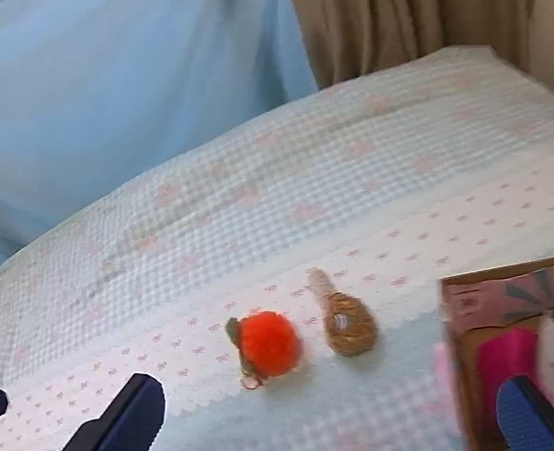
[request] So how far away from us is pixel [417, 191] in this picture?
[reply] 55.6 cm
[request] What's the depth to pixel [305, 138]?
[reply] 69.4 cm
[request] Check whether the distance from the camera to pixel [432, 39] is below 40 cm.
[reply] no
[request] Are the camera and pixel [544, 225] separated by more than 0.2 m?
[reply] yes
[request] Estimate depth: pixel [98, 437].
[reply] 7.9 cm
